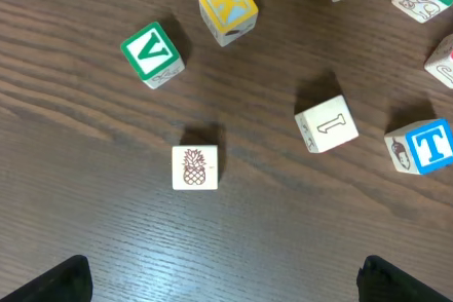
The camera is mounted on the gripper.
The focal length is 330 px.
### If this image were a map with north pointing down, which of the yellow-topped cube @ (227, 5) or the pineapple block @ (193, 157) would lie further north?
The pineapple block.

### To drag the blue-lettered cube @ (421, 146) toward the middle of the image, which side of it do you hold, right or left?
Left.

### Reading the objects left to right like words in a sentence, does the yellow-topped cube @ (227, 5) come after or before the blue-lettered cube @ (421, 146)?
Before.

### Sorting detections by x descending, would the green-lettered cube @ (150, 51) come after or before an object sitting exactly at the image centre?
After.

